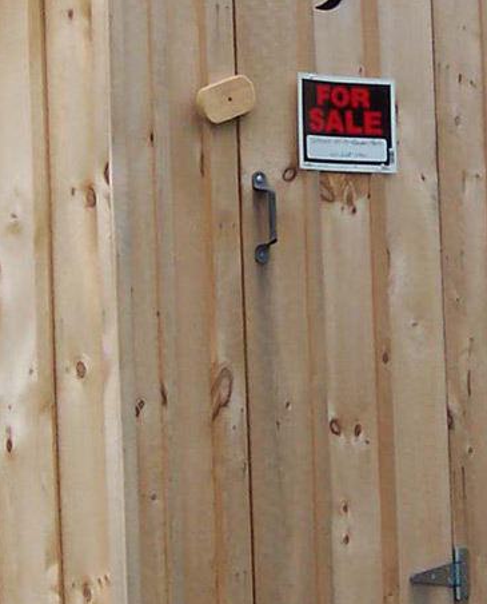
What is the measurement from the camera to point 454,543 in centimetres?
667

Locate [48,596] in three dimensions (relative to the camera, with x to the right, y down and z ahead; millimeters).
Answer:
(-495, 746, 6045)

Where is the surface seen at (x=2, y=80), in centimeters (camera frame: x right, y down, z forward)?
(-63, -58, 616)

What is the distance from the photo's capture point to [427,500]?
260 inches

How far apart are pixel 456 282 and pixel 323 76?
747 mm

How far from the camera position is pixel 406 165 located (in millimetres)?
6611

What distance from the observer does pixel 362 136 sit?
6484mm

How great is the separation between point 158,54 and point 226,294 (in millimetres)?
649

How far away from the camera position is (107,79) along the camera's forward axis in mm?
5879

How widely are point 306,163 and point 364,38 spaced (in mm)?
427

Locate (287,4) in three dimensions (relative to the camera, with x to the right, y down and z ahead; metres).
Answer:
(0.12, -0.80, 6.33)

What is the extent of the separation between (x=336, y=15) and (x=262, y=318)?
0.88 meters

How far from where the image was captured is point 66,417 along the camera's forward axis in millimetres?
6001

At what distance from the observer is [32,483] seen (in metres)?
6.07

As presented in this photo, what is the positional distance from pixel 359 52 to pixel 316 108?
24 centimetres

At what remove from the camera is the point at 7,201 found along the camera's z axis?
20.2ft

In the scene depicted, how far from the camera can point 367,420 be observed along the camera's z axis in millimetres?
6466

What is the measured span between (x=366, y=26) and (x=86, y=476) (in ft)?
4.98
